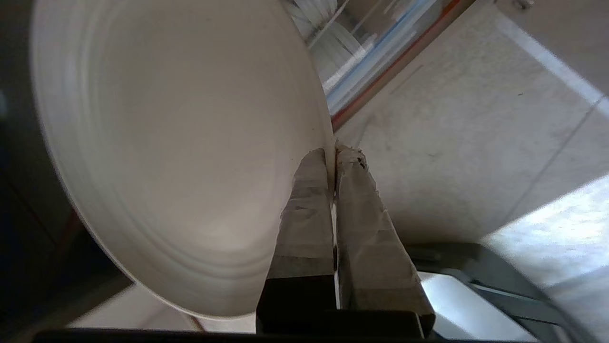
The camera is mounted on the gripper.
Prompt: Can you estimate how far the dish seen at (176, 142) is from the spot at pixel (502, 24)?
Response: 592 mm.

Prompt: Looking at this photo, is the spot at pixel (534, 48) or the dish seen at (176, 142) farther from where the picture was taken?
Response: The spot at pixel (534, 48).

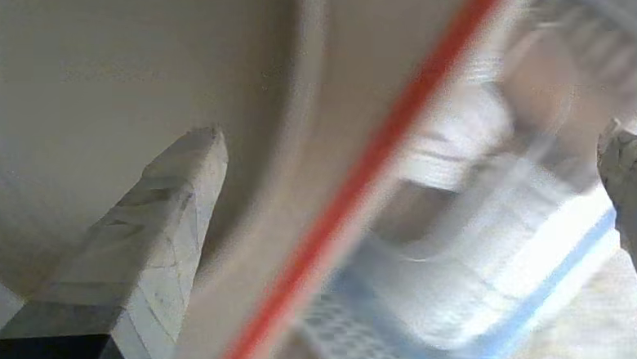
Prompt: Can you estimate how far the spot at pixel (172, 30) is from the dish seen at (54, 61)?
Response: 63 mm.

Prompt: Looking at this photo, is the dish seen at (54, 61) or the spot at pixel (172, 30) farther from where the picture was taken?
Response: The dish seen at (54, 61).

